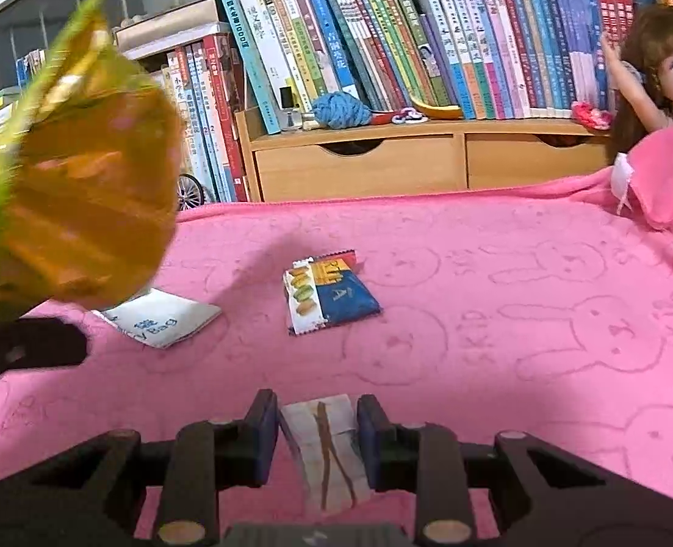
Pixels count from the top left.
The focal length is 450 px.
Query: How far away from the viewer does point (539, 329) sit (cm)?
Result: It's roughly 24.4 centimetres from the lens.
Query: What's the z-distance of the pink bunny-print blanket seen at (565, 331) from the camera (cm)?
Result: About 23.8 centimetres.
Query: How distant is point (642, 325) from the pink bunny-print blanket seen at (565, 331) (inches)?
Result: The distance is about 2.1 inches.
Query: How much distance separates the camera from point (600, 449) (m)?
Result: That's 0.161 metres.
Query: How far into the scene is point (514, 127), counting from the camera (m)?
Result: Looks like 0.442 metres.
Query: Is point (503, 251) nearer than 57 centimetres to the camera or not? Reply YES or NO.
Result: YES
